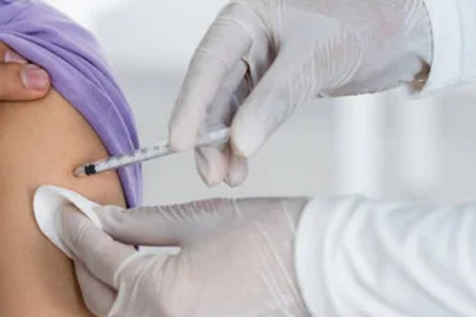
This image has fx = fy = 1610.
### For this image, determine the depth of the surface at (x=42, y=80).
74.5 centimeters

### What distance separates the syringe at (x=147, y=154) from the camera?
72.9 centimeters

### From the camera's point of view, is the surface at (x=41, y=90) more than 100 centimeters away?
No

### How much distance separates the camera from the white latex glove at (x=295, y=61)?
81.4 centimeters

